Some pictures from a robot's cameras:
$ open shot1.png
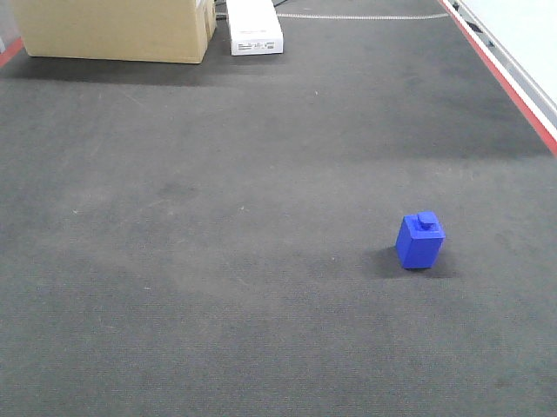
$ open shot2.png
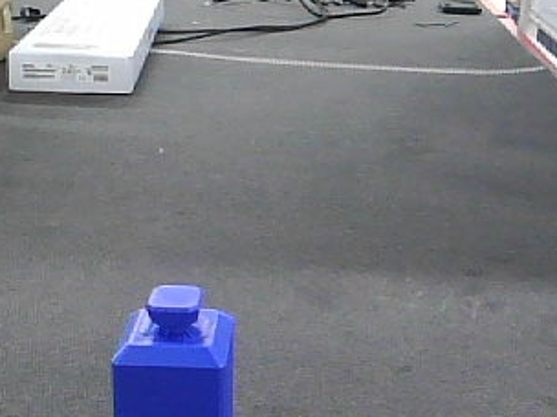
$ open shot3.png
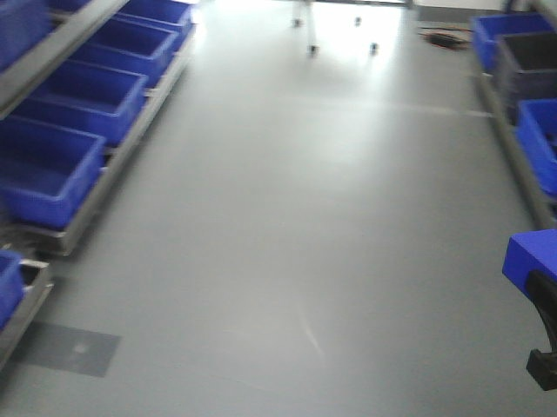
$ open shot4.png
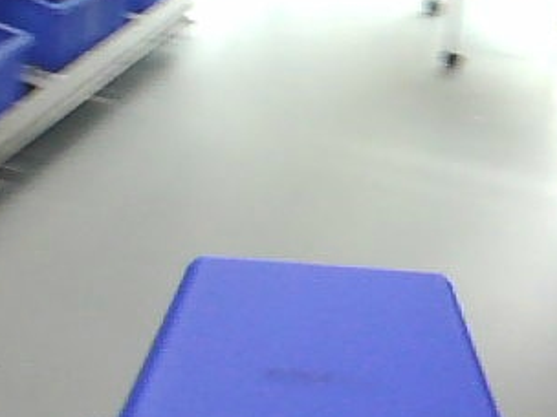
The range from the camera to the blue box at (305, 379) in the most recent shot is 0.122 meters.
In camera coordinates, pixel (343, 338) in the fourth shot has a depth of 0.135 meters.
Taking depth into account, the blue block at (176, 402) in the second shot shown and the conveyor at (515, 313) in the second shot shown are 0.282 meters apart.
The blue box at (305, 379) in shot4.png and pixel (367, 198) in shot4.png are 2.042 meters apart.
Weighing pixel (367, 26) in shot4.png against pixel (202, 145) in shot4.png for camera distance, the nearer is pixel (202, 145) in shot4.png.
